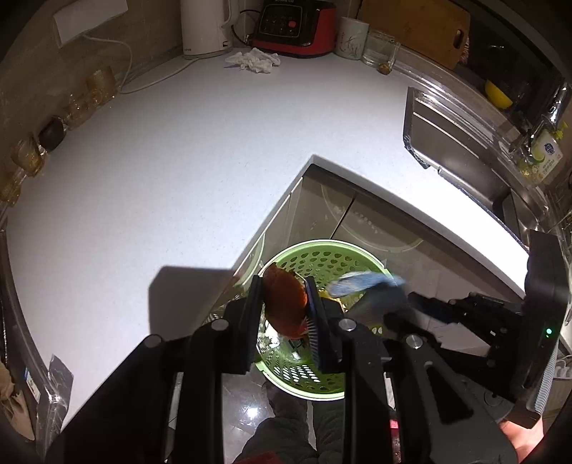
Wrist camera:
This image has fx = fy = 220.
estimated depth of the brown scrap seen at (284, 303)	0.102 m
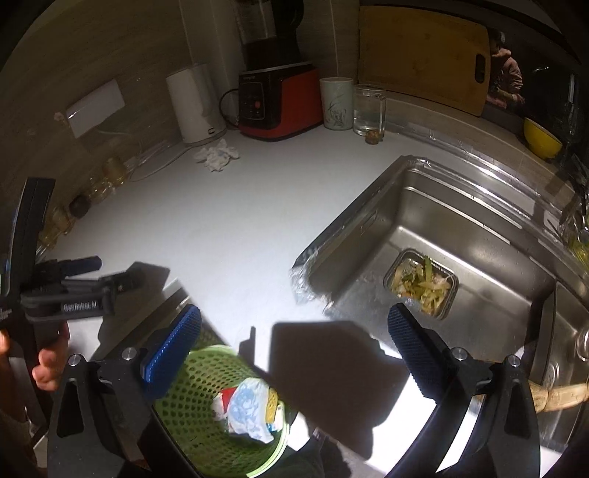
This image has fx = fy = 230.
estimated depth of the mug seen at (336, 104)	0.476 m
